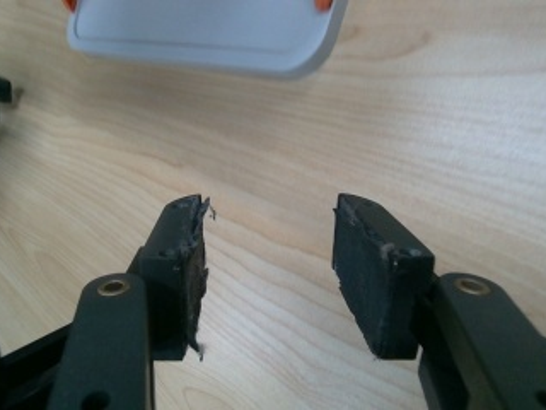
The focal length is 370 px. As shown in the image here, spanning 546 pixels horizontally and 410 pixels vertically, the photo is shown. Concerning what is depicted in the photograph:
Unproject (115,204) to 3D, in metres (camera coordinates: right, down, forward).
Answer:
(-0.119, -0.001, 0.270)

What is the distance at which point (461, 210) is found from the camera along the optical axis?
0.518 ft

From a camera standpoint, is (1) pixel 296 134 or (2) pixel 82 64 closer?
(1) pixel 296 134

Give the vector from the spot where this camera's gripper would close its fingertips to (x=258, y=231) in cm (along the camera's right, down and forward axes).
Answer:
(-0.7, 0.8, 9.2)

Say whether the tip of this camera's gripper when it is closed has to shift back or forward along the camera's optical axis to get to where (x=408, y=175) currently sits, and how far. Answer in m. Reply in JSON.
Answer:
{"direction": "forward", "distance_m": 0.056}

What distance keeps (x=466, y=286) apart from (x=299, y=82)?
151 mm

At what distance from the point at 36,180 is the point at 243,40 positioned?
25.2 centimetres

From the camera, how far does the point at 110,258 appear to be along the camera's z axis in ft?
0.882

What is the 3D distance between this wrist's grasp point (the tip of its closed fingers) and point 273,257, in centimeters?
8.9

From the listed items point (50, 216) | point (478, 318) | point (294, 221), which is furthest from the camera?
point (50, 216)

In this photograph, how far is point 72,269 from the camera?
0.293 metres

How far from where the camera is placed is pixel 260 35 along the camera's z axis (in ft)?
0.657

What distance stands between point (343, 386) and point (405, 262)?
0.129m

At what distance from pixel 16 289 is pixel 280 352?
29.3 centimetres

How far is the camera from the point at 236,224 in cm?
21.3

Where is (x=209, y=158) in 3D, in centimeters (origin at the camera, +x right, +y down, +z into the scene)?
(-4.0, -2.9, 22.6)

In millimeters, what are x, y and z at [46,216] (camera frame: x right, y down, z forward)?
(-205, 10, 318)

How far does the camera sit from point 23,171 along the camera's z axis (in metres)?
0.345

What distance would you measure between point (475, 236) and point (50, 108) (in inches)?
13.75

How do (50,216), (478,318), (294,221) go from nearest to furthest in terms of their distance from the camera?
(478,318), (294,221), (50,216)

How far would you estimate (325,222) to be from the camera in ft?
0.612

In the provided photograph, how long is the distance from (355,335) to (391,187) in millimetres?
70

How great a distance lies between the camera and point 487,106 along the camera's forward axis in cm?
15.6

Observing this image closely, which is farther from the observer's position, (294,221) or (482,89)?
(294,221)

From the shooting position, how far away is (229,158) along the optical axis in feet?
0.715

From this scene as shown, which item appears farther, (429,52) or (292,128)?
(292,128)

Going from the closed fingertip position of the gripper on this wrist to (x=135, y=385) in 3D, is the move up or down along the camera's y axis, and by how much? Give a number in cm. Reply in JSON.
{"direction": "down", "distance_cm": 1.8}
